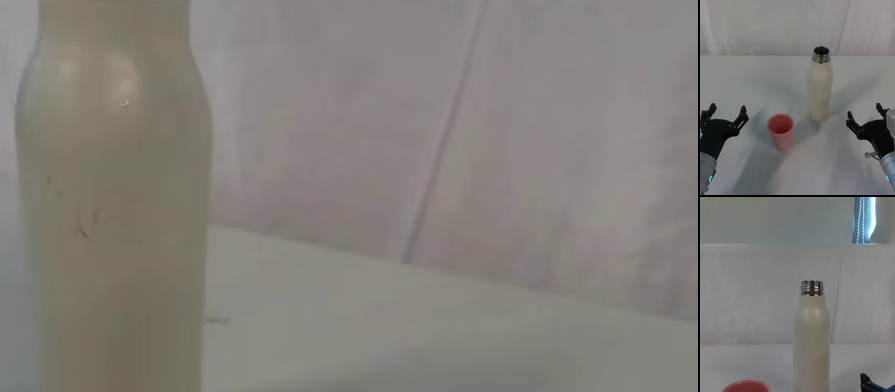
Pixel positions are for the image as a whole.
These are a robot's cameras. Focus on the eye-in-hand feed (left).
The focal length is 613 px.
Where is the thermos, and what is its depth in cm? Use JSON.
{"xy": [112, 235], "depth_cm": 19.7}
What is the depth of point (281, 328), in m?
0.416
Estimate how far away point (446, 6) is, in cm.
50.5
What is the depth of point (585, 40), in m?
0.492
